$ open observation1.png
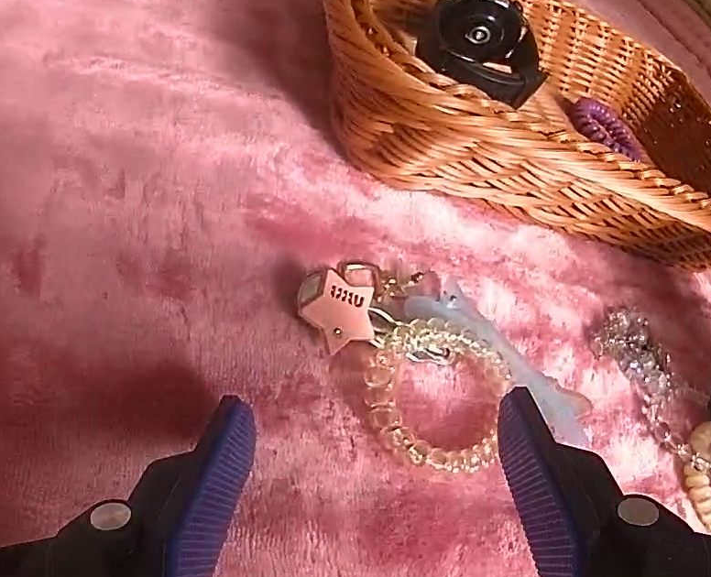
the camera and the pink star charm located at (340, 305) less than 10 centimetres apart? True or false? false
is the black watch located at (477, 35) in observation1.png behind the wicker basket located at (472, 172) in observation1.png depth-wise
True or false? true
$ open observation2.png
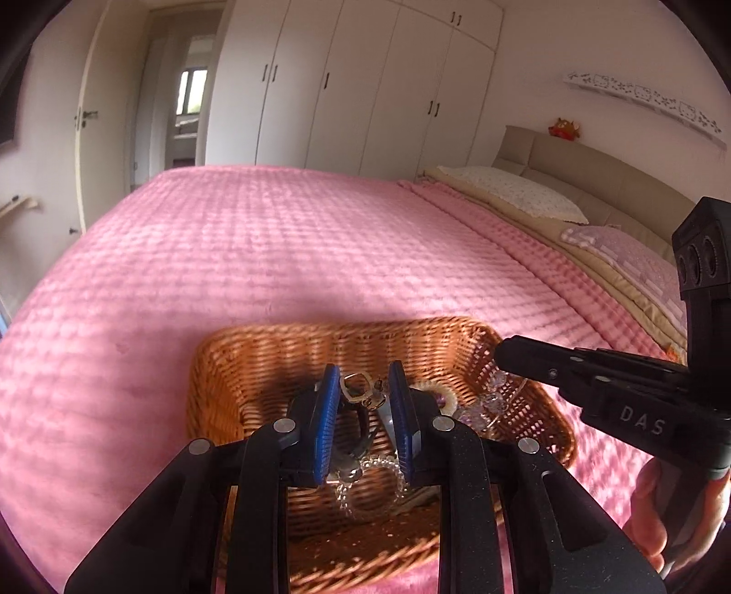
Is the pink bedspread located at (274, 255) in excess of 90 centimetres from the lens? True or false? false
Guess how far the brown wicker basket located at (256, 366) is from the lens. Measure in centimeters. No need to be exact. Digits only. 22
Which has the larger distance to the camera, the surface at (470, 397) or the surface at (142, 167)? surface at (142, 167)
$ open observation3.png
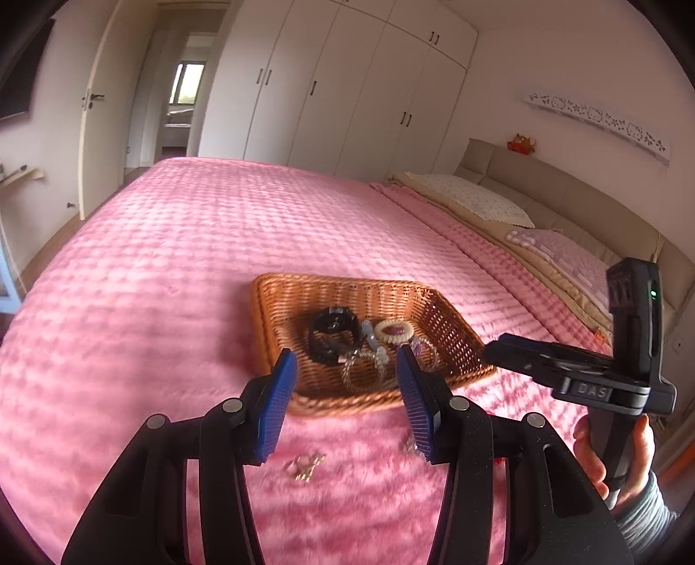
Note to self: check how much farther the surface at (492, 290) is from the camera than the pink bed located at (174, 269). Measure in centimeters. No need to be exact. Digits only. 34
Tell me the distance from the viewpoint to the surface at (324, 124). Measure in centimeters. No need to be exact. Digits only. 181
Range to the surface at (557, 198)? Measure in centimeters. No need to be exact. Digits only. 116
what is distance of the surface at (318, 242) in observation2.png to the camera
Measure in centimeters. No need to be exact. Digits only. 51
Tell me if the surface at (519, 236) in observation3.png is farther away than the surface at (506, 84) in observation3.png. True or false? false
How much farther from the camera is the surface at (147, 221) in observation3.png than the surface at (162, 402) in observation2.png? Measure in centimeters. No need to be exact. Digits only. 25
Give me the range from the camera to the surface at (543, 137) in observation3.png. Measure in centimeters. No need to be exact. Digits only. 129
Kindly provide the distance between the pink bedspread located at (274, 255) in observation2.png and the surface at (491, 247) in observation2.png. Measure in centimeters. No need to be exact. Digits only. 64
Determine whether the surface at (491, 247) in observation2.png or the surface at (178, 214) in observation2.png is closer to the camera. surface at (178, 214) in observation2.png
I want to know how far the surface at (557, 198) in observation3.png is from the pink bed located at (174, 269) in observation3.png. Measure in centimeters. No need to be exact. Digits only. 179
